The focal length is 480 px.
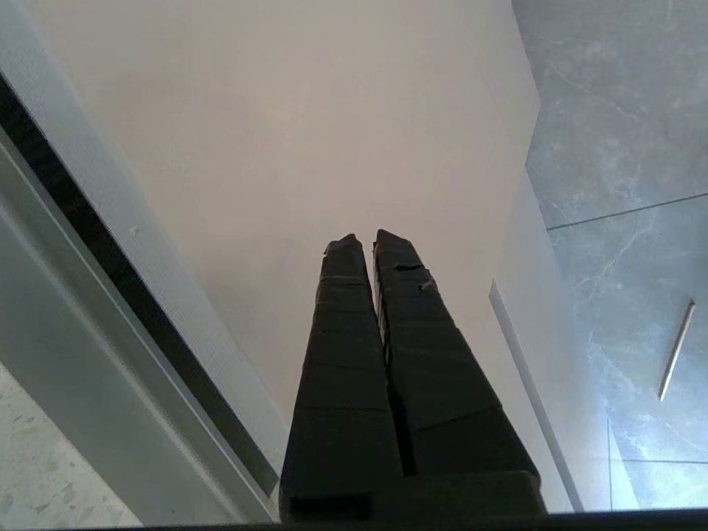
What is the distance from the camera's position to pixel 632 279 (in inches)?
35.05

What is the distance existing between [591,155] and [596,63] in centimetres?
14.1

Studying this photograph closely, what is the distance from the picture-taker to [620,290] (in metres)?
0.908

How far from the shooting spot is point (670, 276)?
865 millimetres

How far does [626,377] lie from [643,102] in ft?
1.856

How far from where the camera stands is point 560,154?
2.662ft

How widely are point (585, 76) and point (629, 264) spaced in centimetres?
34.4

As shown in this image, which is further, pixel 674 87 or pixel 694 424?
pixel 694 424

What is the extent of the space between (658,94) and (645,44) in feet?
0.243

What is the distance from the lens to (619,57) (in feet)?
2.341

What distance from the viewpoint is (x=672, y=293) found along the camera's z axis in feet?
2.892

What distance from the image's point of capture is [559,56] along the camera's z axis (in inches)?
29.03

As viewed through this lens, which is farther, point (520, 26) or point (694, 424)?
point (694, 424)

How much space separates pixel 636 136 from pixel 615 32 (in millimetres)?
160

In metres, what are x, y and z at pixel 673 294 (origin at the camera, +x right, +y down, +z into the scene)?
(0.569, 0.053, 0.882)

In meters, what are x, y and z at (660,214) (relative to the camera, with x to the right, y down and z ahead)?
(0.501, -0.084, 0.812)

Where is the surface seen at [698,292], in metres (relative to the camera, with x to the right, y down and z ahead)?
(0.599, 0.048, 0.864)

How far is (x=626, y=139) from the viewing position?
2.517 ft

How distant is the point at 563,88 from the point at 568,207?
20.3 centimetres

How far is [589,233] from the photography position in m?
0.866
